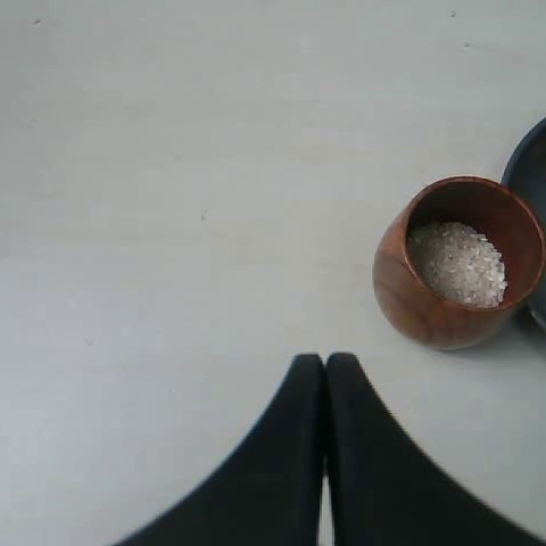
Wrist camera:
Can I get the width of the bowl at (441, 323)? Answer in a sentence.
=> The bowl at (441, 323) measures 8.7 cm across.
